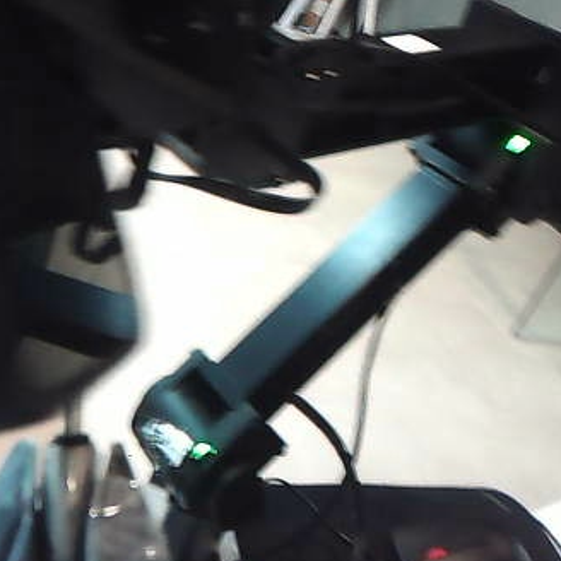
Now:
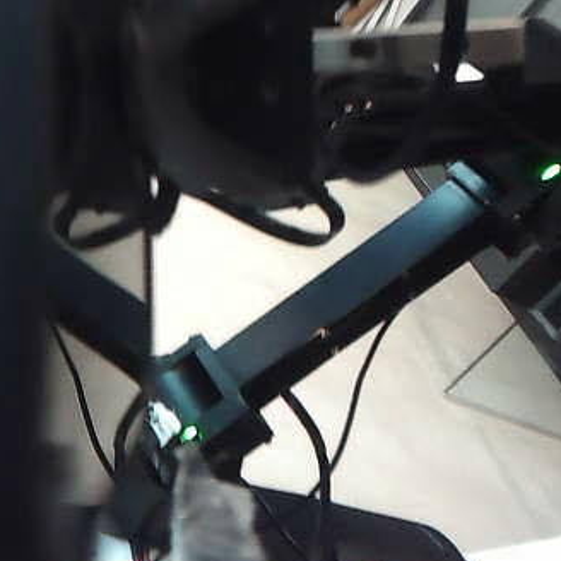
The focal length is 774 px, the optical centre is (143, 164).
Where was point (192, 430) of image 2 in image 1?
[204, 446]
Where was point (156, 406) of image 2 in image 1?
[164, 428]
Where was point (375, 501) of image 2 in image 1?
[463, 460]
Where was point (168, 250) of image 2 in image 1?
[203, 251]
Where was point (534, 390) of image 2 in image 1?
out of view
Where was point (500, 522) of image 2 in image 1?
out of view
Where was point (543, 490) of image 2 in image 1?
out of view
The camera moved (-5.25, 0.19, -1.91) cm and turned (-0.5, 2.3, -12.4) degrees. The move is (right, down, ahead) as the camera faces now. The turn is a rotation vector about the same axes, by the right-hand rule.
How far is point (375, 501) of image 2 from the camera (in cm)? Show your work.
Match in image 1: (463, 460)
Lens distortion: small
Corrected for the turn = (463, 460) rotated by (0.5, -2.3, 12.4) degrees = (358, 506)
Shift in x = 358 - 375 = -17 px
Pixels from centre = 358 - 143 = 215 px
Depth = (focal length * move right - pixels from centre * move ahead) / shift = (774 * (-5.25) - 215 * (-1.91)) / (-17) = (-4063.5 - (-410.65)) / (-17) = -3652.85 / (-17) = 214.9 cm
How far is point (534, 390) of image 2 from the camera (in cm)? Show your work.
Match in image 1: out of view, so can't triangulate
Estimated depth: about 327.5 cm
